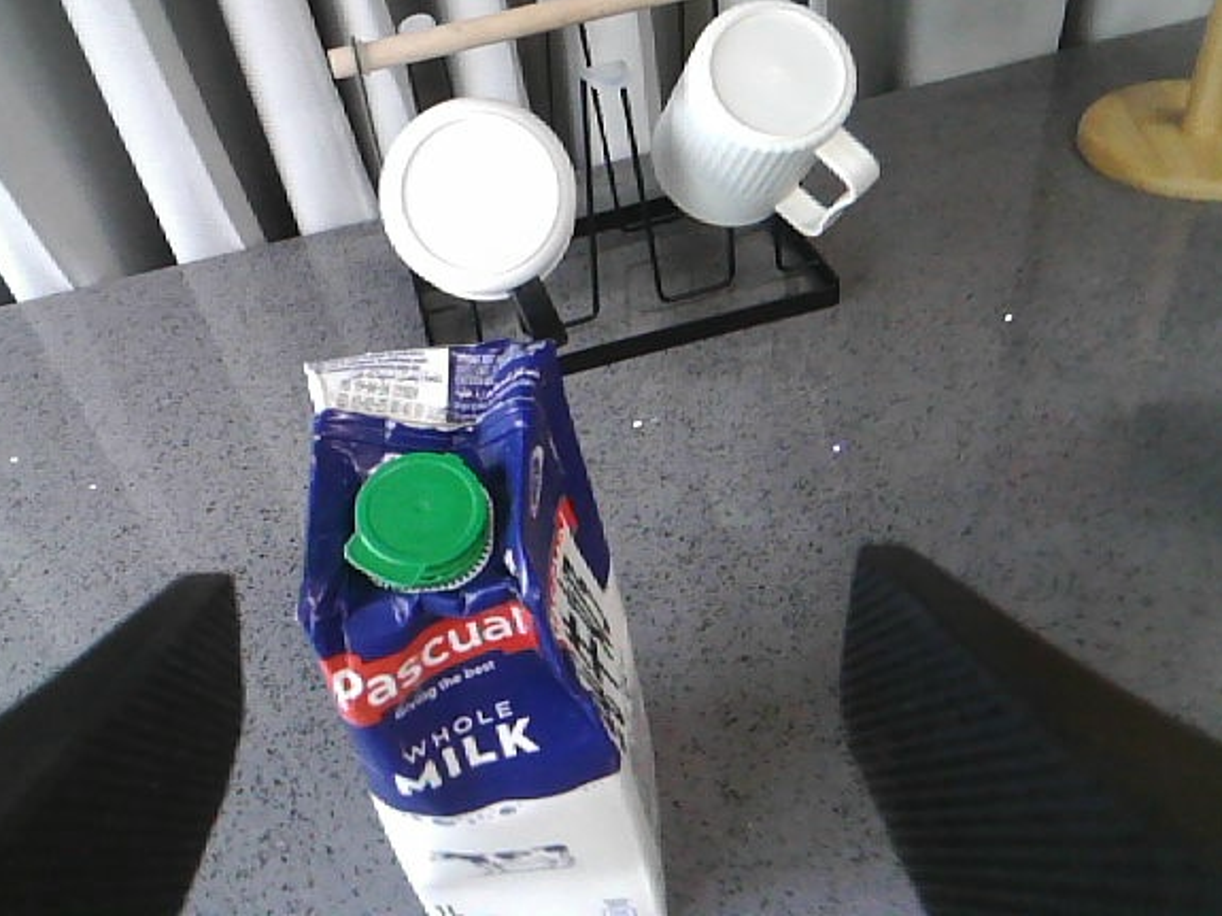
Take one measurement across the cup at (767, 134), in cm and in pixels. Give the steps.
Physical size ≈ 11.4 cm
Edge pixels: (758, 222), (783, 3)
Size in the image = √((783 - 758)² + (222 - 3)²) = 220 px
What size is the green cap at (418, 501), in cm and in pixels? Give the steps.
Physical size ≈ 3.4 cm
Edge pixels: (418, 453), (418, 591)
Size in the image = 591 - 453 = 138 px
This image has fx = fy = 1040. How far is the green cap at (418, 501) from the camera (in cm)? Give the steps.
Distance from the camera = focal length × physical size / size in the image = 1040 × 3.4 / 138 = 25.6 cm
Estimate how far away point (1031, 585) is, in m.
0.43
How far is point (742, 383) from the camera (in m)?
0.54
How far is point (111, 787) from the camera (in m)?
0.08
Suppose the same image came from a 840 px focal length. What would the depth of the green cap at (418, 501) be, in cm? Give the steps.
Distance from the camera = focal length × physical size / size in the image = 840 × 3.4 / 138 = 20.7 cm
